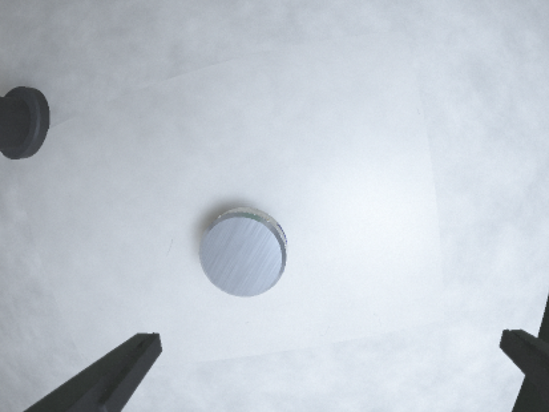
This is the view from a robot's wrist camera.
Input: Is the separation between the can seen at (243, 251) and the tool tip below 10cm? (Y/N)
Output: N
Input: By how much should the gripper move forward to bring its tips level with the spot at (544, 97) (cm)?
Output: About 25.3cm.
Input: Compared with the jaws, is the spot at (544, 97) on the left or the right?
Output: Easy: right.
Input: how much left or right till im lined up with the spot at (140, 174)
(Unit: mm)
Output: Roughly 182mm left.
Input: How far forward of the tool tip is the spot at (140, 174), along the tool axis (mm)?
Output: Roughly 257mm.
